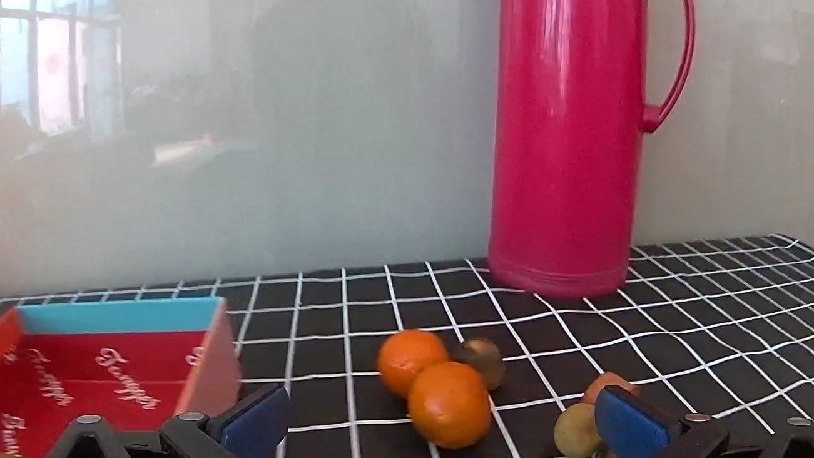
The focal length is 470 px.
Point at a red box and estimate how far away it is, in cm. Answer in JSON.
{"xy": [136, 364], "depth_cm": 24.6}
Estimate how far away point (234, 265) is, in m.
0.442
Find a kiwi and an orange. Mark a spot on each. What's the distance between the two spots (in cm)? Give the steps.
Kiwi: at (577, 440), depth ≈ 20.7 cm
Orange: at (449, 398), depth ≈ 21.2 cm
Difference across the image ≈ 6.5 cm
Depth difference = 21.2 - 20.7 = 0.5 cm
Total distance = √(difference across the image² + depth difference²) = √(6.5² + 0.5²) = 6.5 cm
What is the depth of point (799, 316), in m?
0.344
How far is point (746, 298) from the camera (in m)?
0.381
